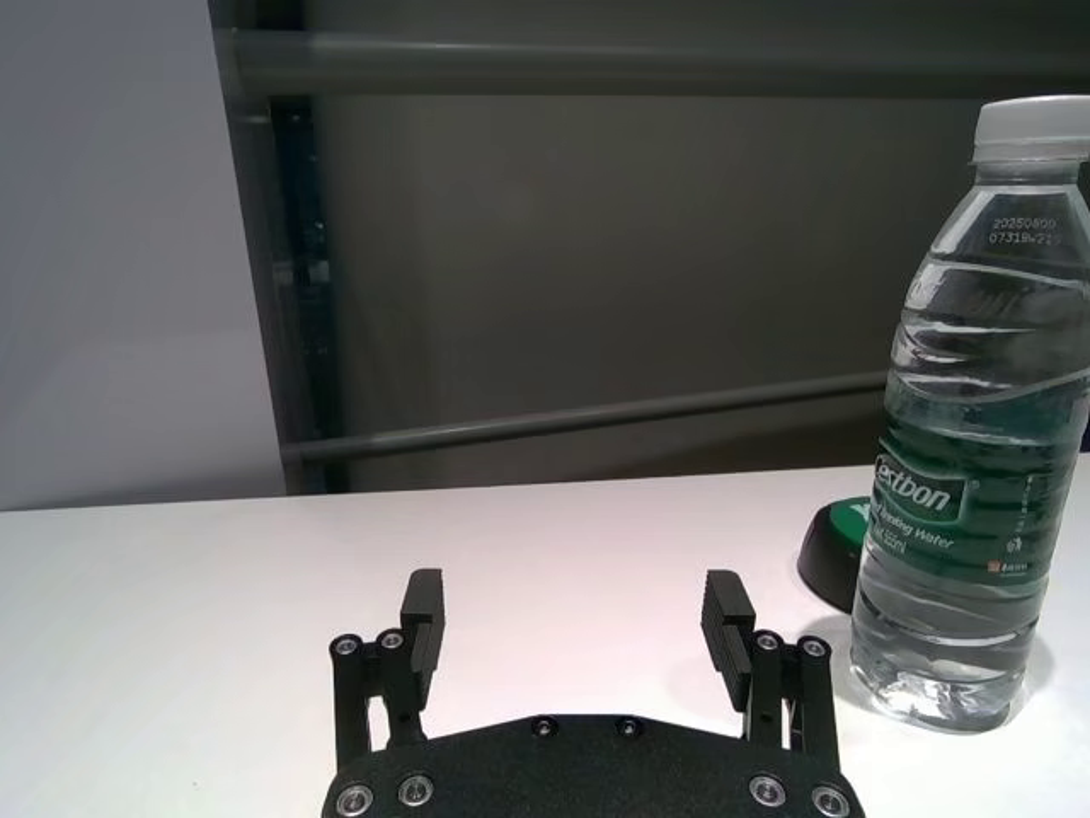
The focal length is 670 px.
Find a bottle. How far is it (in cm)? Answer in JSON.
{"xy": [990, 362], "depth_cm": 21.8}
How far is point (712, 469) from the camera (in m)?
1.039
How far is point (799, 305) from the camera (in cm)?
96.8
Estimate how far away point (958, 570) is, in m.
0.241
